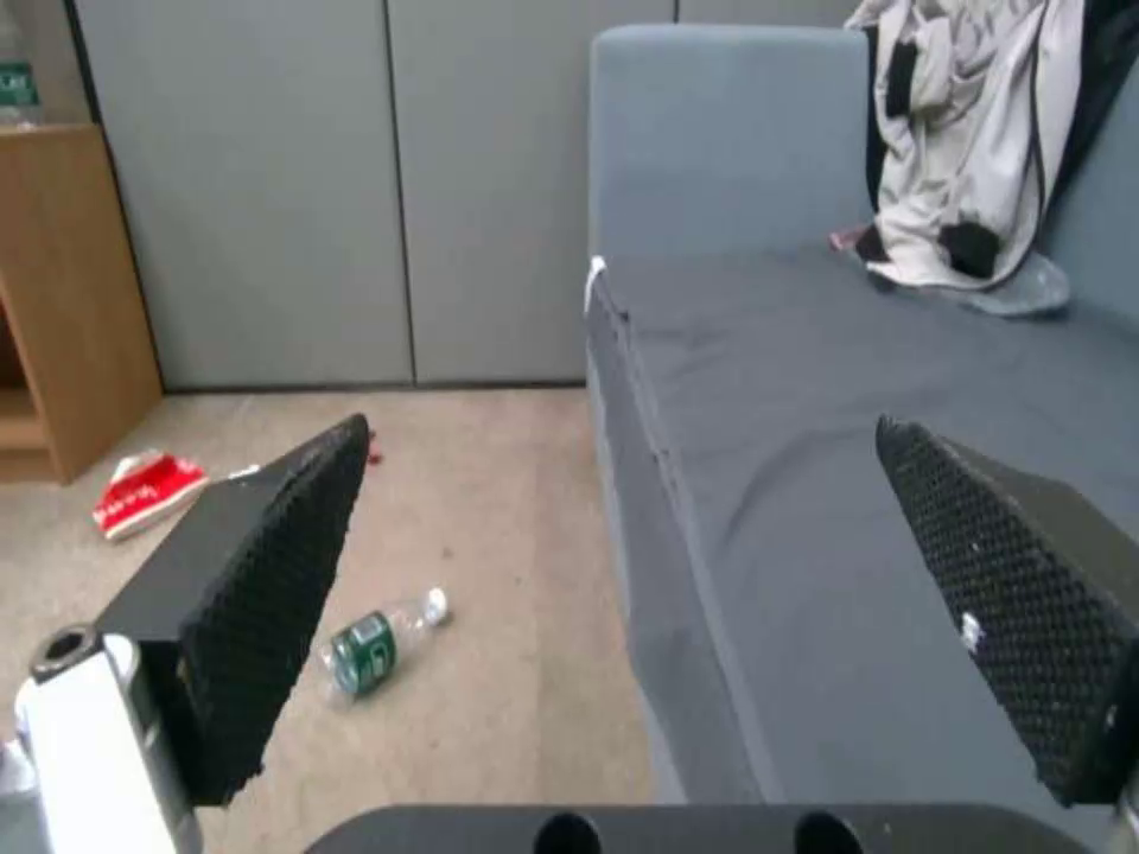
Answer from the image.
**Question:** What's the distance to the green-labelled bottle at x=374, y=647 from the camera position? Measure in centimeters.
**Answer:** 69 cm

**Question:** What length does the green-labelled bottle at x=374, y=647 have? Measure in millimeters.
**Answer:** 168 mm

